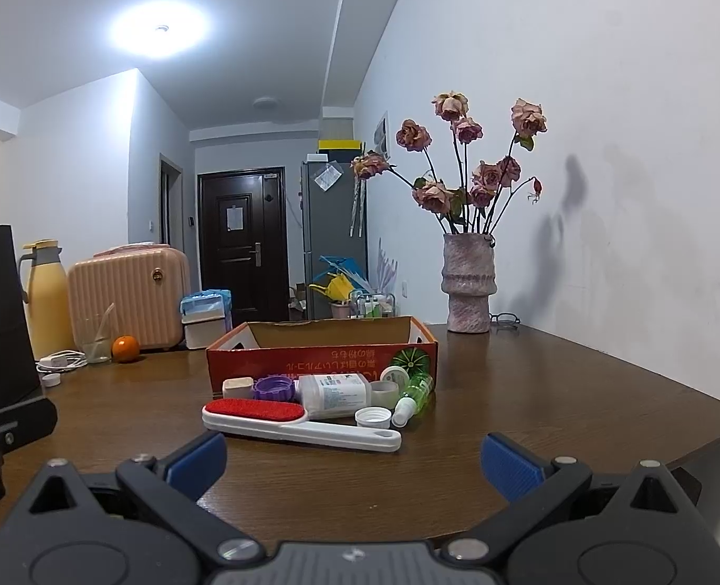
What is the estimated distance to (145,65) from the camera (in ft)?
8.454

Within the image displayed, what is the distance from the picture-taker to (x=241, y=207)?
4.975 metres

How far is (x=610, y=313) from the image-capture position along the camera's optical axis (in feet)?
2.235

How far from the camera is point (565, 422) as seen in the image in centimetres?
40.2

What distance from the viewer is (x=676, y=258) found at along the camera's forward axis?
498mm

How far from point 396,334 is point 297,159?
4756 millimetres

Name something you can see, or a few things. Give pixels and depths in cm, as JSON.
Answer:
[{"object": "white cap", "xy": [373, 416], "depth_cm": 42.5}, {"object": "purple lid", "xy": [274, 388], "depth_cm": 49.2}, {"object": "yellow flask", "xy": [47, 300], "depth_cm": 74.9}, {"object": "cream cube", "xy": [238, 386], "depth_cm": 48.2}, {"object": "red cardboard box", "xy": [302, 366], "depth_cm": 52.9}, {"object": "small green spray bottle", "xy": [415, 396], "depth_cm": 46.0}]

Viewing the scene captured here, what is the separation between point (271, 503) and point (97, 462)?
0.216 meters

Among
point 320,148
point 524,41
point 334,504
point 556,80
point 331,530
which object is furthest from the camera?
point 320,148

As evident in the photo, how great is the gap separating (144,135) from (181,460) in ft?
12.318

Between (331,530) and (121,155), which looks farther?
(121,155)

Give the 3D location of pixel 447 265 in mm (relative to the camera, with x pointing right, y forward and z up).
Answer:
(212, 935, 67)

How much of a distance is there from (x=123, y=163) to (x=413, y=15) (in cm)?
240.1

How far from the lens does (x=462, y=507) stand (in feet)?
0.876

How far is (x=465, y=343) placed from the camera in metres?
0.818

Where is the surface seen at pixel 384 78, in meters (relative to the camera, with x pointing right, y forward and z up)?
(0.175, 2.480, 1.532)

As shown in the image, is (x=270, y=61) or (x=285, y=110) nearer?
(x=270, y=61)

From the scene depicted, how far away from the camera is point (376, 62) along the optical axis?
8.723 ft
